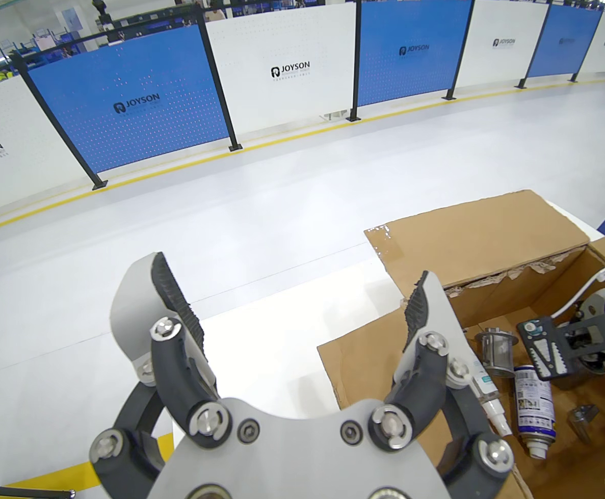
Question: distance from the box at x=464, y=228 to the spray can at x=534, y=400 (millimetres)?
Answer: 246

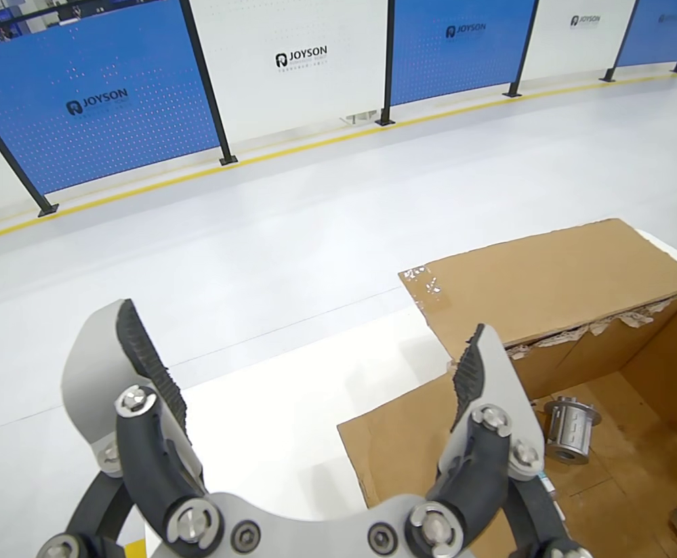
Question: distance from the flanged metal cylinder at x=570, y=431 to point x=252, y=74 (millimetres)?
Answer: 2809

